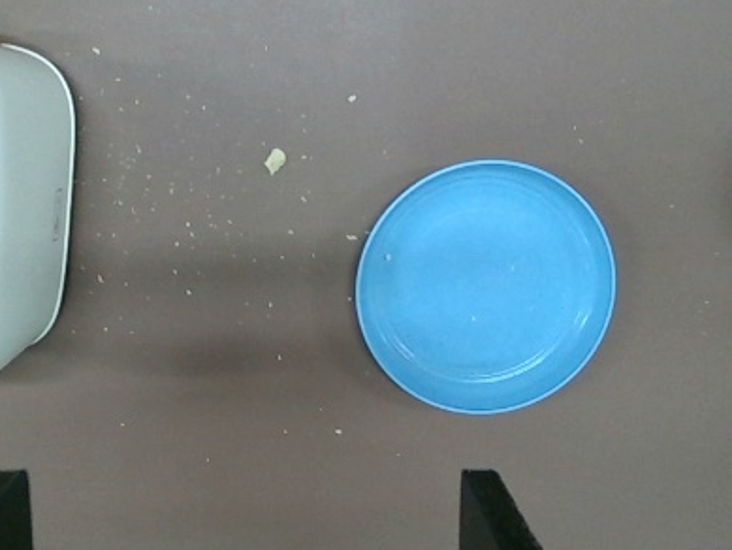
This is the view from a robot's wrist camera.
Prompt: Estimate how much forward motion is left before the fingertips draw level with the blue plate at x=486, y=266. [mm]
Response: 404mm or so.

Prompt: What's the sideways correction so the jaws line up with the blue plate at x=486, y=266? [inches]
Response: 6.3in right to line up with the blue plate at x=486, y=266.

